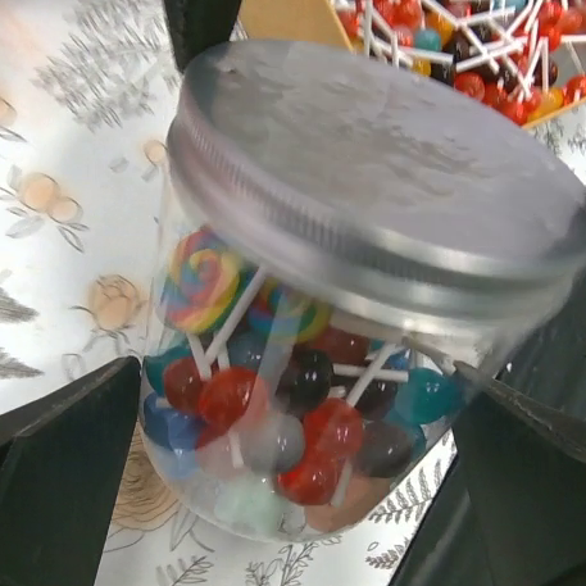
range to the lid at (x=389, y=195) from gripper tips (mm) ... 82
